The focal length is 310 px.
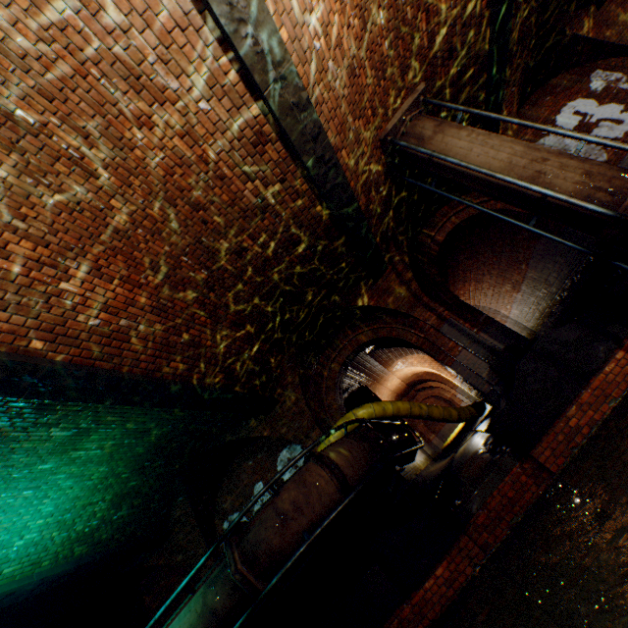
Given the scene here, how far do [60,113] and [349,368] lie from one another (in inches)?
438

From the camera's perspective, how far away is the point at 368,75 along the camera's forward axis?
5.45m

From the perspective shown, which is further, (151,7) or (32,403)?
(32,403)

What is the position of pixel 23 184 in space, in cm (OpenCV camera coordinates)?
(-307, -136, 331)

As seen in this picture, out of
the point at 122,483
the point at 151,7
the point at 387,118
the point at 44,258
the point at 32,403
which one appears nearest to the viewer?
the point at 151,7

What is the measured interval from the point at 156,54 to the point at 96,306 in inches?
125

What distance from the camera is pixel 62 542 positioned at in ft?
21.7

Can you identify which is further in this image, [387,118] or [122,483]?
[122,483]

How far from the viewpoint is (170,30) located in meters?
3.24

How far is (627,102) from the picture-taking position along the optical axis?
29.3ft

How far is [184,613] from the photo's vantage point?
17.5ft

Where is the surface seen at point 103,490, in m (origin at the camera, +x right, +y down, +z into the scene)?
(-4.61, 3.86, 6.88)

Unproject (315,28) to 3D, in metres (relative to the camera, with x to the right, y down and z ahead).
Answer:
(0.02, -3.88, 4.27)

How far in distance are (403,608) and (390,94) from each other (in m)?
9.57

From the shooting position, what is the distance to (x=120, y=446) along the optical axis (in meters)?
6.43

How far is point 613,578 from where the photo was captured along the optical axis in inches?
192

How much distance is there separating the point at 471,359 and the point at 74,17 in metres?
9.35

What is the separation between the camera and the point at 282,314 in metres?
7.73

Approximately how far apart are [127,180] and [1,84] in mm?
1253

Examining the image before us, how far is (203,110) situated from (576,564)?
8760 mm

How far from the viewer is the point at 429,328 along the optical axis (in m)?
9.09

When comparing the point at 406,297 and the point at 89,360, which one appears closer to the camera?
the point at 89,360

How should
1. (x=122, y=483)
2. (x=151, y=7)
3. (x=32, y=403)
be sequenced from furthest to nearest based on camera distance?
(x=122, y=483), (x=32, y=403), (x=151, y=7)
